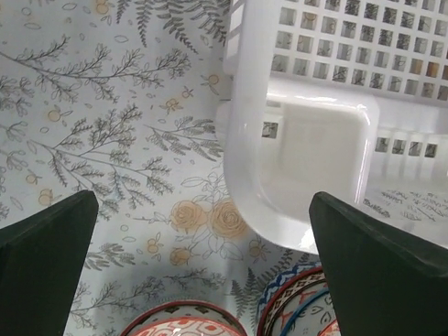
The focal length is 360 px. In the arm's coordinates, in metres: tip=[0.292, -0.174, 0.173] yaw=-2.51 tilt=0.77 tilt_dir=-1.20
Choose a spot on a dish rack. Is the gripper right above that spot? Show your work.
Dish rack: at (387, 15)
Where the gripper would land: (159, 148)
Error right in the picture: about 0.215 m
Error up in the picture: about 0.123 m
Picture right, in the arm's axes = (cos(yaw), sin(yaw)) = (cos(-2.51), sin(-2.51)) = (-0.807, -0.590)
Picture up, in the arm's axes = (-sin(yaw), cos(yaw)) = (0.590, -0.807)
Move = error right * picture right + error up * picture up = 0.215 * (-0.807, -0.590) + 0.123 * (0.590, -0.807) = (-0.101, -0.226) m
Goal = tip + move = (0.292, -0.174) + (-0.101, -0.226) = (0.191, -0.400) m
Distance to move = sqrt((-0.101)^2 + (-0.226)^2) = 0.248 m
Lined up (within 0.02 m)? 0.248 >= 0.02, so no
